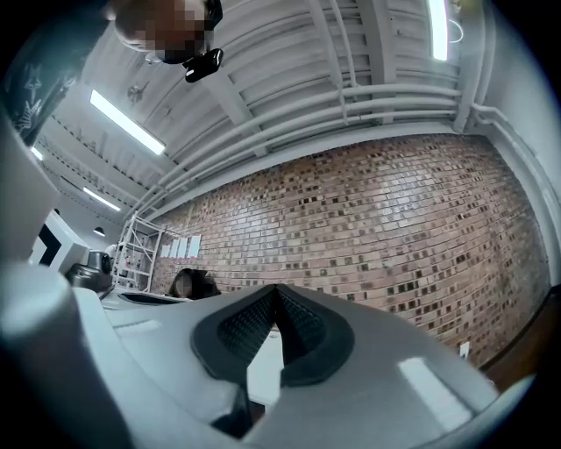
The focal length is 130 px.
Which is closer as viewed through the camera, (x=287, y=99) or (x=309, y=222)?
(x=309, y=222)

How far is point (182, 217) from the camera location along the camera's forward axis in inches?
69.73

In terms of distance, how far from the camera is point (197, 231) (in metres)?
1.460

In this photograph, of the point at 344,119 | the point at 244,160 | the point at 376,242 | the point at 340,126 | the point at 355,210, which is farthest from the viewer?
the point at 244,160

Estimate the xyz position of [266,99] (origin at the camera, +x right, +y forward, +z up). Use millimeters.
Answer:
(-149, 1139, 1296)

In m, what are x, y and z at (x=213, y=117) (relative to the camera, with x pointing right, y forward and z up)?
(-0.808, 1.249, 1.222)

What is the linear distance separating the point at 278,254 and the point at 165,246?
195.0 centimetres

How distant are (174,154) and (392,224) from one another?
2.810 metres

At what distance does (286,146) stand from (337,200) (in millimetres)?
996

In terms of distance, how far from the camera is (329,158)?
1.158 meters

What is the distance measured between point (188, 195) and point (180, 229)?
0.643 meters

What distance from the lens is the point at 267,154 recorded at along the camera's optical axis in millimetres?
1546

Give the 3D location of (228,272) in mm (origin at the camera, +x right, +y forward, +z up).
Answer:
(-459, 1065, -471)

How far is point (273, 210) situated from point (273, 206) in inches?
1.73

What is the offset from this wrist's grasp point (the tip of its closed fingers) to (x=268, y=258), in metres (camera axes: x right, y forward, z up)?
(-0.085, 0.879, -0.251)

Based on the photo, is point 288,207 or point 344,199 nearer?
point 344,199

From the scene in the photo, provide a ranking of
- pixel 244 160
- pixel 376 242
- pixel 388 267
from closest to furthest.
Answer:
pixel 388 267 < pixel 376 242 < pixel 244 160

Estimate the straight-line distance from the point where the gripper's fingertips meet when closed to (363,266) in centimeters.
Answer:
83.6

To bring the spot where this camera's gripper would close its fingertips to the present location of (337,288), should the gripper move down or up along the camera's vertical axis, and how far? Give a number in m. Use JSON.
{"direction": "down", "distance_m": 0.382}

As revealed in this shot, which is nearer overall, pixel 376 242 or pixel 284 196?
pixel 376 242

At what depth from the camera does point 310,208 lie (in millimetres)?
1023

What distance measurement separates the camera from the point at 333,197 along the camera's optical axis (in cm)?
98.4

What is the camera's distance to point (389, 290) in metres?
0.589

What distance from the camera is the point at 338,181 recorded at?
40.16 inches

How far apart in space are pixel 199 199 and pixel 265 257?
143.9 cm

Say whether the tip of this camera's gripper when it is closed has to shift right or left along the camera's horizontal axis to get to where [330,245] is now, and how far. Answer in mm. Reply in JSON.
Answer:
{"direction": "right", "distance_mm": 347}

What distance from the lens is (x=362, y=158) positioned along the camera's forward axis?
1.015m
